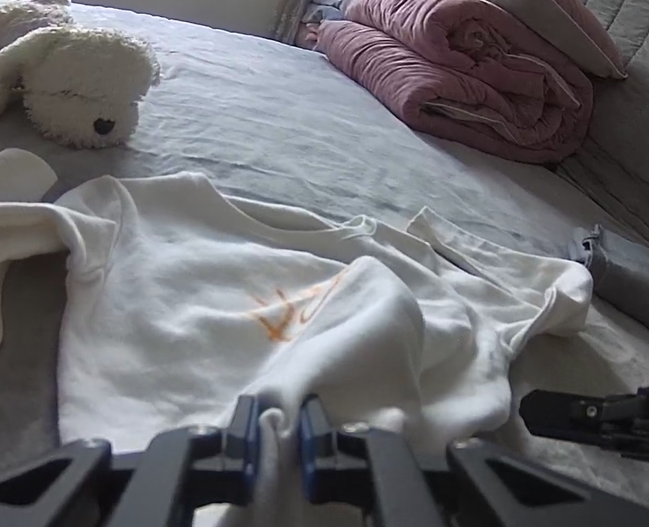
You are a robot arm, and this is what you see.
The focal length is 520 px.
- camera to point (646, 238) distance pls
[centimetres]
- Approx. 90.1 cm
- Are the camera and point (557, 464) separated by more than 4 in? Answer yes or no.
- Yes
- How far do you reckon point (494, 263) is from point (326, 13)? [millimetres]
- Approx. 1700 mm
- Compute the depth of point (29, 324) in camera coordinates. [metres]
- Approx. 0.232 m
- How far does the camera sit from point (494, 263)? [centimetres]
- Approx. 52.5 cm
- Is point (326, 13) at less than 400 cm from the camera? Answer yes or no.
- Yes
